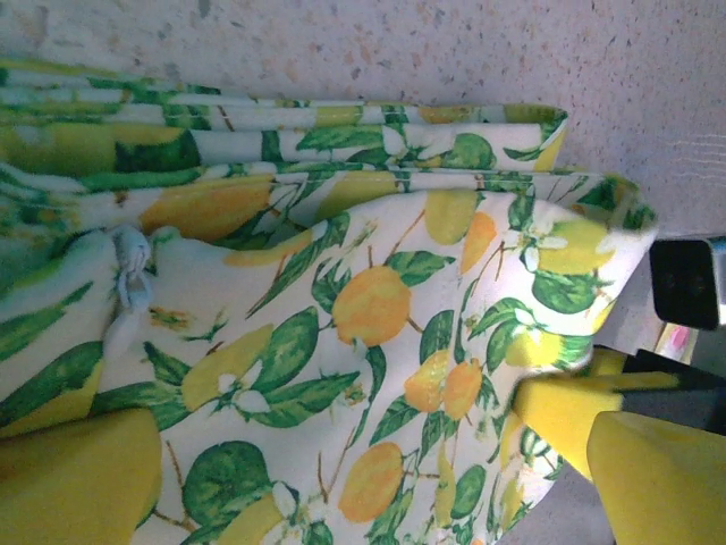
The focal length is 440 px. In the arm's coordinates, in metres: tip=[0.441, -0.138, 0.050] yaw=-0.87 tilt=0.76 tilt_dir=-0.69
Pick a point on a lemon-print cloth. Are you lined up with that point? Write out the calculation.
Lemon-print cloth: at (352, 312)
Going straight down, the gripper lands at: (301, 383)
Error right in the image ≈ 0.016 m
Error up in the image ≈ 0.015 m
Image right, in the arm's axes = (cos(yaw), sin(yaw)) = (cos(-0.87), sin(-0.87)) = (0.645, -0.764)
Image up, in the arm's axes = (-sin(yaw), cos(yaw)) = (0.764, 0.645)
Move = error right · image right + error up · image up = 0.016 · (0.645, -0.764) + 0.015 · (0.764, 0.645) = (0.022, -0.003) m
New position = tip + move = (0.441, -0.138) + (0.022, -0.003) = (0.463, -0.141) m
Distance to move = √(0.022² + (-0.003)²) = 0.022 m
Lined up (within 0.02 m)? 0.022 ≥ 0.02, so no
